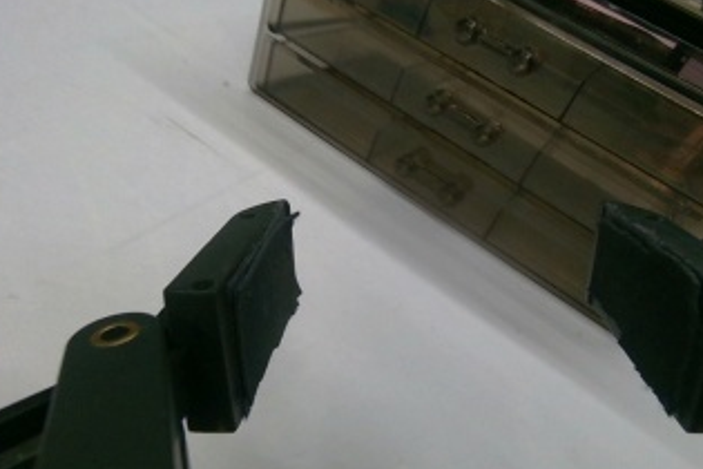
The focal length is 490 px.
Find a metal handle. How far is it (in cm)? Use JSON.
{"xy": [474, 34], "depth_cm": 19.6}
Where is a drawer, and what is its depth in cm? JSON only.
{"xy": [485, 121], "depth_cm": 20.7}
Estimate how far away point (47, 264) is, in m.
0.150
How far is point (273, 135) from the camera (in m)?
0.243
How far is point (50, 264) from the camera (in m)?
0.150
